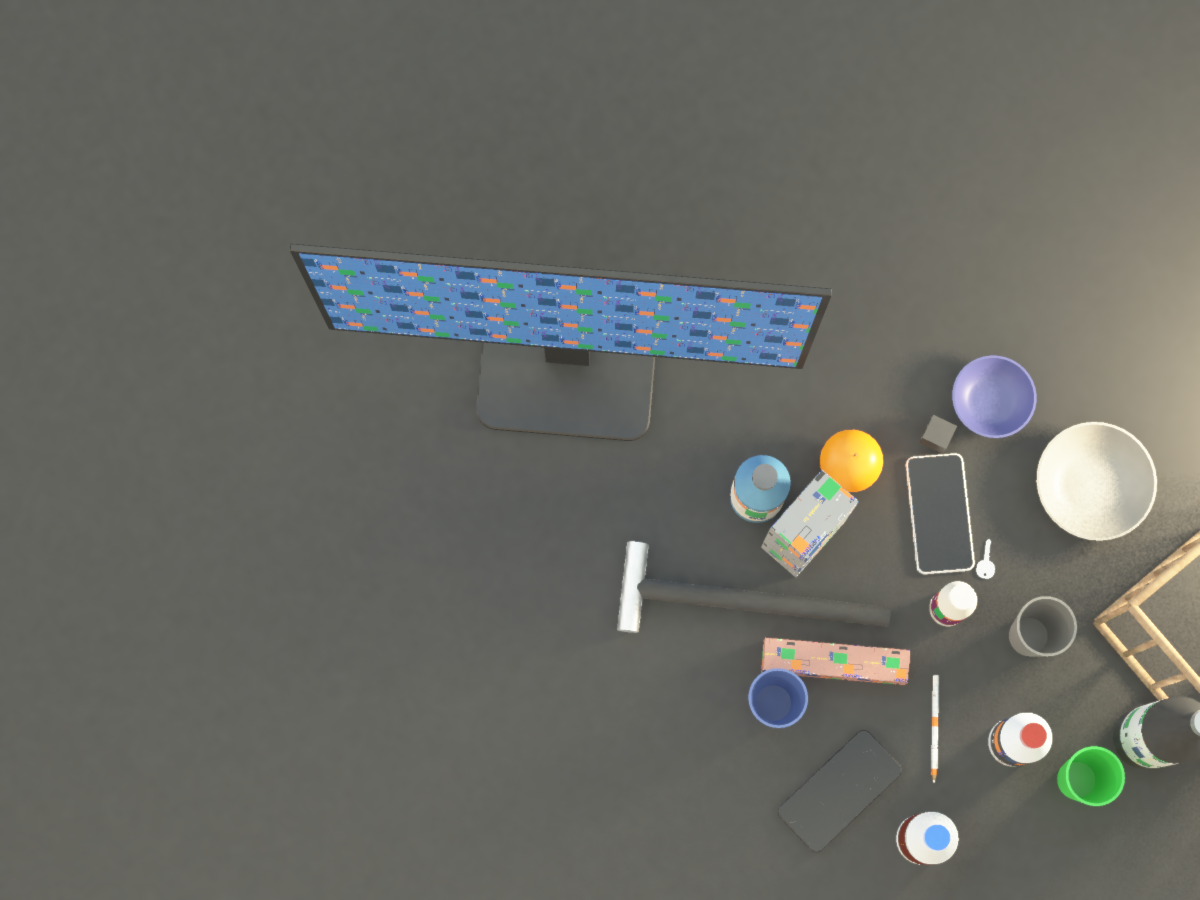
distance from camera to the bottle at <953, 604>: 8.9 feet
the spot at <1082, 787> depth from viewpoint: 9.2 feet
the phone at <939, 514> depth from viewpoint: 9.3 feet
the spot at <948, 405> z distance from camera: 9.5 feet
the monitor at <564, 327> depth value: 8.7 feet
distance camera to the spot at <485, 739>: 9.2 feet
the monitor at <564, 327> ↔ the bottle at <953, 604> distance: 1.9 feet
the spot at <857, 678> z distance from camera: 9.1 feet
